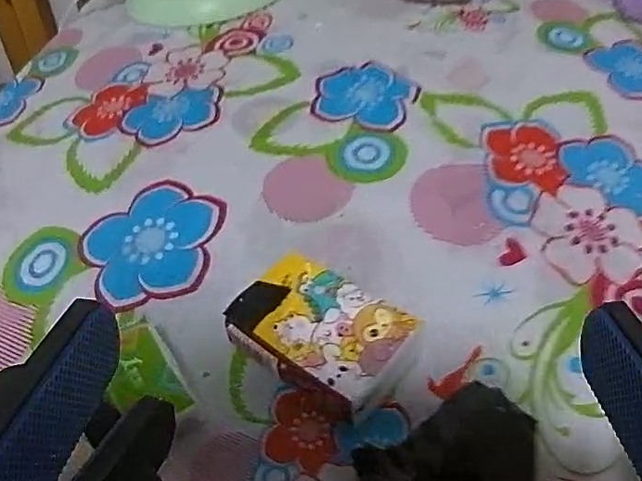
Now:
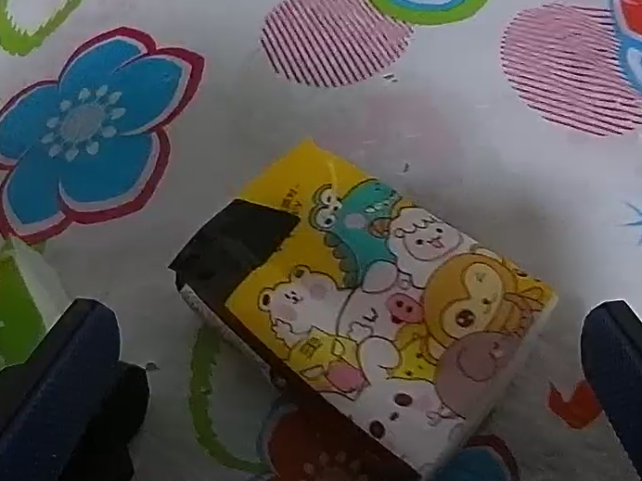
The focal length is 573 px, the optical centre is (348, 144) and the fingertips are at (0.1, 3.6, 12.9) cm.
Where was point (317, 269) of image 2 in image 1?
[300, 313]
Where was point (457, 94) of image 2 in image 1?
[380, 225]
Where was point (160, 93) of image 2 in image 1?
[199, 224]
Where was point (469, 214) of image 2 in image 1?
[384, 291]
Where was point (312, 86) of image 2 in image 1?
[294, 221]
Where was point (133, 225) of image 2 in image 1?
[192, 300]
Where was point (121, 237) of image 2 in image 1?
[185, 306]
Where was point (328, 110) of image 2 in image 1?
[304, 235]
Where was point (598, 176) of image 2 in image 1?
[462, 269]
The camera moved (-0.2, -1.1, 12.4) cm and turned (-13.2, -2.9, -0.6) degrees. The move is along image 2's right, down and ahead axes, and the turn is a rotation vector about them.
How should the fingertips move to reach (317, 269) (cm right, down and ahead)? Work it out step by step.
Match in image 1: (300, 313)
Lens distortion: small
Without the rotation = (300, 313) rotated by (13.2, 2.9, 0.6) degrees = (330, 176)
Shift in y = 176 - 269 = -93 px
Pixels from centre = 176 - 144 = 32 px
Depth = (focal length * move down - pixels from centre * move ahead) / shift = (573 * (-1.1) - 32 * 12.4) / (-93) = (-630.3 - 396.8) / (-93) = -1027.1 / (-93) = 11.0 cm
Right of the camera = (x - centre x) * depth / focal length = (317 - 348) * 11.0 / 573 = -0.6 cm
Down from the camera = (y - centre y) * depth / focal length = (269 - 144) * 11.0 / 573 = 2.4 cm
Offset = (right, down, depth) - fingertips = (-0.6, 2.4, 11.0) - (0.1, 3.6, 12.9) = (-0.7, -1.2, -1.9) cm
Between the fingers? maybe
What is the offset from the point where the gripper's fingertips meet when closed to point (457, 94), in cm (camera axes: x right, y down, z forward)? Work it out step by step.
Match in image 1: (380, 225)
Lens distortion: small
Without the rotation = (380, 225) rotated by (13.2, 2.9, 0.6) degrees = (409, 93)
Shift in x = 409 - 457 = -48 px
Pixels from centre = 409 - 348 = 61 px
Depth = (focal length * move right - pixels from centre * move ahead) / shift = (573 * (-0.2) - 61 * 12.4) / (-48) = (-114.6 - 756.4) / (-48) = -871 / (-48) = 18.1 cm
Right of the camera = (x - centre x) * depth / focal length = (457 - 348) * 18.1 / 573 = 3.4 cm
Down from the camera = (y - centre y) * depth / focal length = (94 - 144) * 18.1 / 573 = -1.6 cm
Offset = (right, down, depth) - fingertips = (3.4, -1.6, 18.1) - (0.1, 3.6, 12.9) = (3.3, -5.2, 5.2) cm
Between the fingers? no
